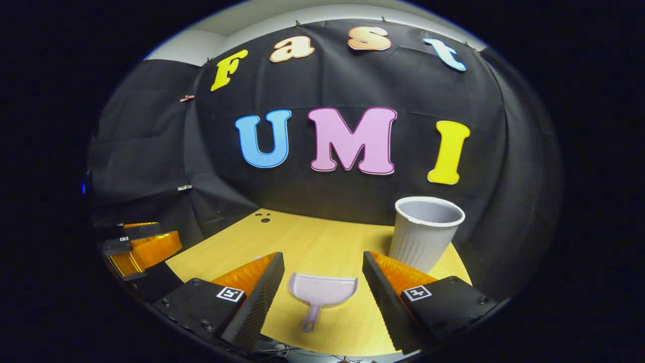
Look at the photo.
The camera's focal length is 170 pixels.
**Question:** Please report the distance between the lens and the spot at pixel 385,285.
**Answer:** 8.1 cm.

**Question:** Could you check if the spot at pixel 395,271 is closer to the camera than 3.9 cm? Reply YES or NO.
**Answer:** NO.

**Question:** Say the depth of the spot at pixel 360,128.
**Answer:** 46.0 cm.

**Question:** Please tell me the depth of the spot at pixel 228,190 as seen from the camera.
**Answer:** 70.1 cm.

